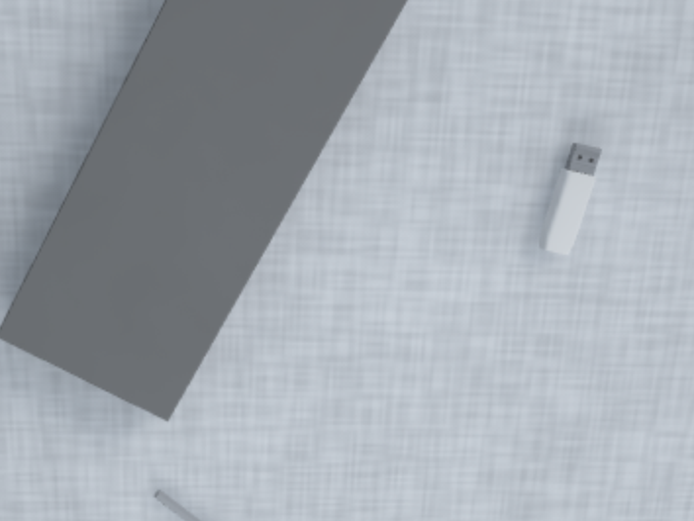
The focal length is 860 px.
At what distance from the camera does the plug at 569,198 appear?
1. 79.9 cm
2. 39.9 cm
2
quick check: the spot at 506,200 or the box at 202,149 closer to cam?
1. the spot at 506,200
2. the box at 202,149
2
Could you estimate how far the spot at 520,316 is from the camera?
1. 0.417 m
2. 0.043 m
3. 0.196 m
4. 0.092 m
1
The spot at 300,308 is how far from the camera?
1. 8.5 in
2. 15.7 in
2
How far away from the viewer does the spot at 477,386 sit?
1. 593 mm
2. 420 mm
2
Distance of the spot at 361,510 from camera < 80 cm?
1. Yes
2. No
1
